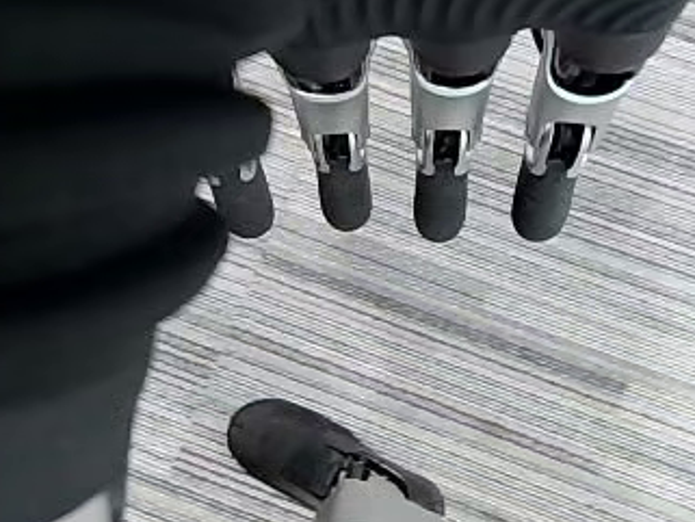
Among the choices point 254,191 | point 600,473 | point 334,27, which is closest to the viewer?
point 334,27

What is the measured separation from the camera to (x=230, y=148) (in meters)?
0.064

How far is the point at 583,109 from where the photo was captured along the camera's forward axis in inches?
5.51

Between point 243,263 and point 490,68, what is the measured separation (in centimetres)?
43.3

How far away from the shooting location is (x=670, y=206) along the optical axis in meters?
0.552

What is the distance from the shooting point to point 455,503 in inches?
20.04

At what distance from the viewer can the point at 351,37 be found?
0.308 ft

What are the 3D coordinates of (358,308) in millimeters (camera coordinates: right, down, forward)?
(8, 39, 551)

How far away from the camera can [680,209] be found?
0.551 meters

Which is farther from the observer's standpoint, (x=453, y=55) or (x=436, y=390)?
(x=436, y=390)

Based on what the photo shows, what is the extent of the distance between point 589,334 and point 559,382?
0.046 m

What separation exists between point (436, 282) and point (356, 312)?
0.069m

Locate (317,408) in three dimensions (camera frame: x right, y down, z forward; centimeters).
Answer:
(-2.5, 11.7, 53.4)

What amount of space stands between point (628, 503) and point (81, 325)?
1.749ft

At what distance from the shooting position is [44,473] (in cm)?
5.7

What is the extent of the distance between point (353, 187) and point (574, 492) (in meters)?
0.412

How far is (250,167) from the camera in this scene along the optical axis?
0.522 feet

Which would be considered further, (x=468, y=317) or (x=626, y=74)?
(x=468, y=317)

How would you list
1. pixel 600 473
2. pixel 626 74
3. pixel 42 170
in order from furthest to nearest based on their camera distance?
pixel 600 473 → pixel 626 74 → pixel 42 170

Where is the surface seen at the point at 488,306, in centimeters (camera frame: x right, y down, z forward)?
(11.2, 3.7, 54.3)

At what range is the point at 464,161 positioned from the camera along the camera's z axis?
187 mm

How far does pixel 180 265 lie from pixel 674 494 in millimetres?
539

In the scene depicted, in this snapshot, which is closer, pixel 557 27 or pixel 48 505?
pixel 48 505
